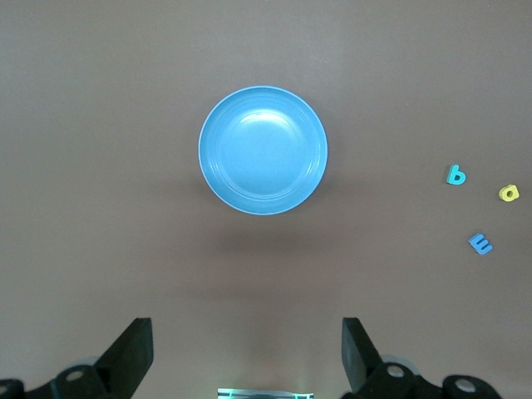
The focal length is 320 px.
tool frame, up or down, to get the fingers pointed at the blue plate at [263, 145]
up
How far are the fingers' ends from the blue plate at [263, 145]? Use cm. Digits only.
37.6
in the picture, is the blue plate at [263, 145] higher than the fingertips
yes
